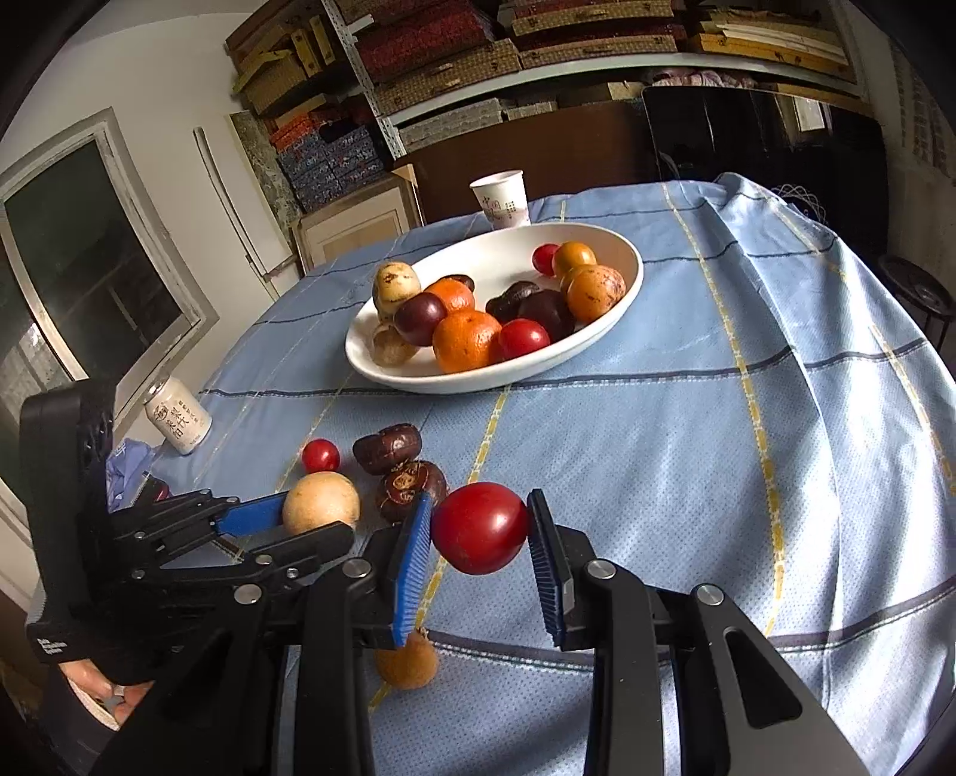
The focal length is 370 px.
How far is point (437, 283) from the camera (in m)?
0.288
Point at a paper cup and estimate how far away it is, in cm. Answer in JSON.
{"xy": [502, 197], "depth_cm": 41.9}
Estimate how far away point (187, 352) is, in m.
1.065
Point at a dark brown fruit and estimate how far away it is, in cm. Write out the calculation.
Position in the image: (380, 451)
Opposite edges: (381, 430), (395, 466)
Size in pixels = sqrt((395 - 381)^2 + (466 - 430)^2) = 39 px
Physical size ≈ 2.2 cm
Distance = focal length * physical size / size in pixels = 370 * 2.2 / 39 = 20.9 cm
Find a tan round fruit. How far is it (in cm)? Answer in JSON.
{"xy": [323, 496], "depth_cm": 17.1}
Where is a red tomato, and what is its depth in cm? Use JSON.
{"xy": [479, 526], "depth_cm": 10.8}
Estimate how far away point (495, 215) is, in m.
0.442
